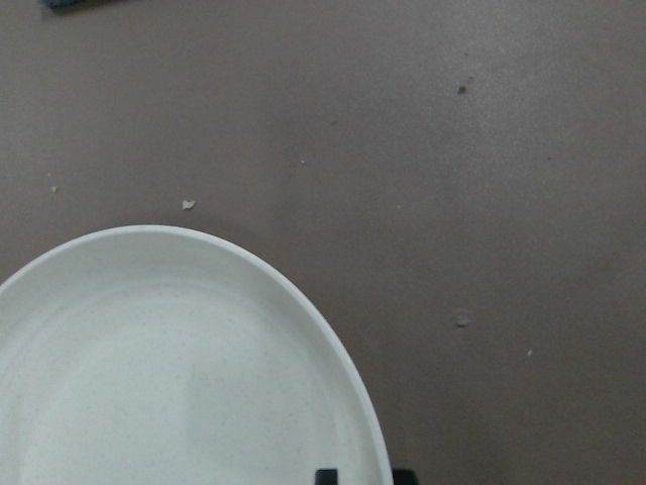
From this vantage point, how far off is pixel (284, 435)? Don't use digits. seventeen centimetres
Tell me the distance from the viewpoint to pixel (503, 119). Don't use digits. eighteen centimetres
What's the z-distance of pixel (198, 49) from the camera? Don't use digits. twenty-three centimetres
Is the camera closer to pixel (630, 204) than to pixel (259, 180)? Reply YES or NO. YES
Check: pixel (514, 368) nearer than 30 centimetres to camera? Reply YES or NO. YES
